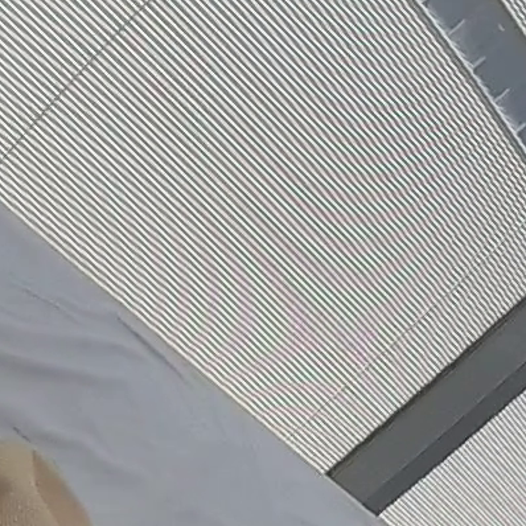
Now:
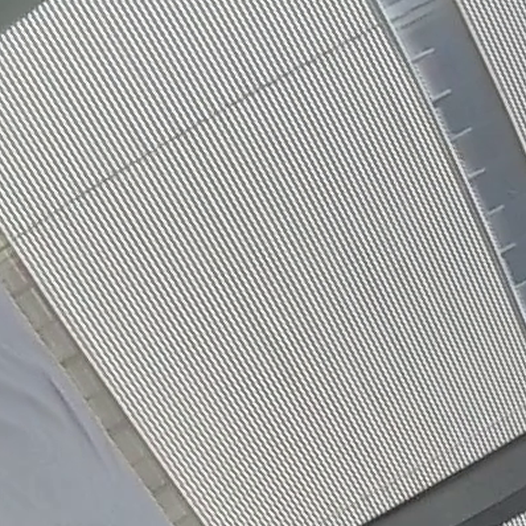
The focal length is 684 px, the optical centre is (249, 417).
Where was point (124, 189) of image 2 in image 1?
[135, 116]
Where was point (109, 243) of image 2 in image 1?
[132, 173]
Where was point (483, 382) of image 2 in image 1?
[499, 223]
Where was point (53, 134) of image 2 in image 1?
[50, 79]
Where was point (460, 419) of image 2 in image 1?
[502, 261]
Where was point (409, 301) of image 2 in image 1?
[433, 159]
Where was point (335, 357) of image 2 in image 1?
[373, 229]
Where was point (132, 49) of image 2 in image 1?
out of view
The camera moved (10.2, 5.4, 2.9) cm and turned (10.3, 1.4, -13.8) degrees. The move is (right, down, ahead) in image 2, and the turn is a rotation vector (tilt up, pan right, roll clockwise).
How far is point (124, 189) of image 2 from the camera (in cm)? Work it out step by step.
Same point in image 1: (135, 116)
Lens distortion: too large to triangulate
Estimated depth ≈ 119.5 cm
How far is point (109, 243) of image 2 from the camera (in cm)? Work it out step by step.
Same point in image 1: (132, 173)
Lens distortion: too large to triangulate
Estimated depth ≈ 122.8 cm
